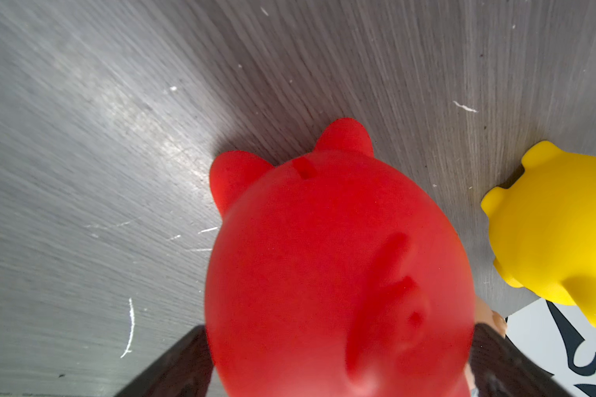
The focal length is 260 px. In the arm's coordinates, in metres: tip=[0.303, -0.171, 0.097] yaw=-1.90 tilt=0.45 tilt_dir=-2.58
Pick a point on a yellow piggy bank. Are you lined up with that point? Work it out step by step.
Yellow piggy bank: at (584, 220)
Going straight down, the gripper lands at: (284, 185)
Error right in the image ≈ 0.182 m
Error up in the image ≈ -0.032 m
Image right, in the arm's axes = (cos(yaw), sin(yaw)) = (cos(-1.90), sin(-1.90)) = (-0.323, -0.946)
Image up, in the arm's axes = (-sin(yaw), cos(yaw)) = (0.946, -0.323)
Move = error right × image right + error up × image up = 0.182 × (-0.323, -0.946) + (-0.032) × (0.946, -0.323) = (-0.089, -0.162) m
Goal = tip + move = (0.303, -0.171) + (-0.089, -0.162) = (0.214, -0.333) m
Length of the move = √((-0.089)² + (-0.162)²) = 0.185 m
Lined up (within 0.02 m)? 0.185 ≥ 0.02, so no
